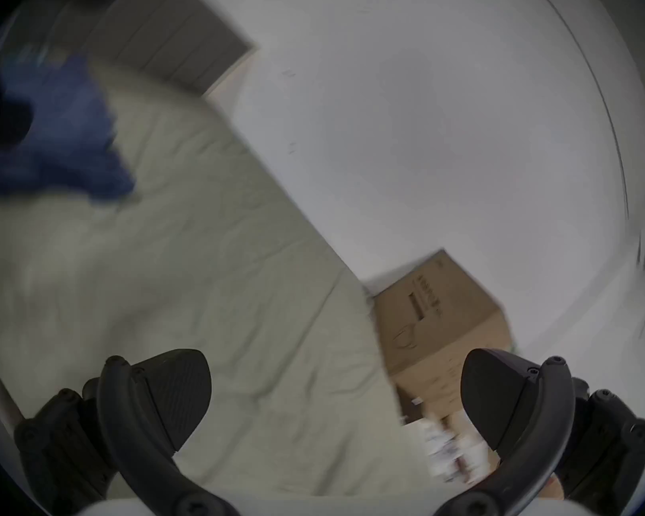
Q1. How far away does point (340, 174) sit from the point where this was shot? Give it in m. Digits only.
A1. 1.051

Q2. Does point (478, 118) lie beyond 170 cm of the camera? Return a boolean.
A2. false

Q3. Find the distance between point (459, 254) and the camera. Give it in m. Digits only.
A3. 1.142

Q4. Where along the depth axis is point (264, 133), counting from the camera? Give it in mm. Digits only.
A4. 1009

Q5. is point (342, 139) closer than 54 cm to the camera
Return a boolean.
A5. false

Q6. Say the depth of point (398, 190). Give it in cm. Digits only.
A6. 104.9

